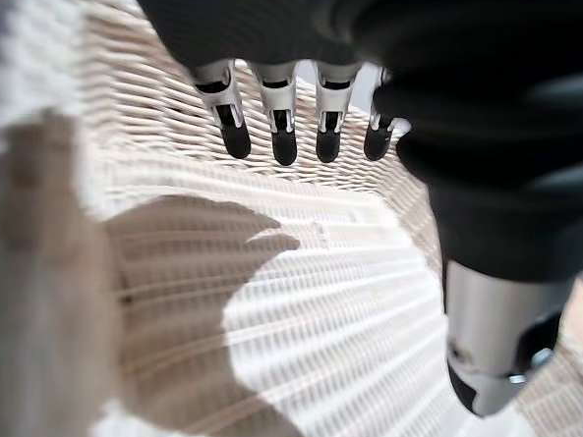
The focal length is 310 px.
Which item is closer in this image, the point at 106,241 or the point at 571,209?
the point at 571,209

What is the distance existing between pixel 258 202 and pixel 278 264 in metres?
0.051

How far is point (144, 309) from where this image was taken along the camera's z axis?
12.8cm

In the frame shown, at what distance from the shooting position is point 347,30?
0.199 ft

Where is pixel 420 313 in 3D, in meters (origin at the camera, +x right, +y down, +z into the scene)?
(0.108, 0.080, 0.253)

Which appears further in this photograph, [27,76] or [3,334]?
[27,76]

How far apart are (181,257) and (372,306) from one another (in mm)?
142

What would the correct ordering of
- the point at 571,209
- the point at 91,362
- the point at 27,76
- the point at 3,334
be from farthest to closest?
1. the point at 27,76
2. the point at 91,362
3. the point at 3,334
4. the point at 571,209

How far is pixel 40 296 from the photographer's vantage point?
0.085 m

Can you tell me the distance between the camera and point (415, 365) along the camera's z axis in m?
0.209

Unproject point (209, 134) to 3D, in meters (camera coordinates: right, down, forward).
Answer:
(-0.056, -0.057, 0.214)

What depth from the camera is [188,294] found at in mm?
144

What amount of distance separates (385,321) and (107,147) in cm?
21.1

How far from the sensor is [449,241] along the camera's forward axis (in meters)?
0.065

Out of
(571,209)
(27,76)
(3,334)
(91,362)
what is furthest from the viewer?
(27,76)

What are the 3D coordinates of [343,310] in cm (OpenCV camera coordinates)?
(3.5, 6.2, 20.2)

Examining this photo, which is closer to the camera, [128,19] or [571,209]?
[571,209]

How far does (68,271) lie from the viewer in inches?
3.87

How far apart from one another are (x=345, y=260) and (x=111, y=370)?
0.561 feet

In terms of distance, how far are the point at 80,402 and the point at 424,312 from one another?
24.7 cm

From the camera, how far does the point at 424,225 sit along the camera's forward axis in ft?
1.027

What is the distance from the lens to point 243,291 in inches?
6.48

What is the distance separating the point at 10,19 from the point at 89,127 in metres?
0.051
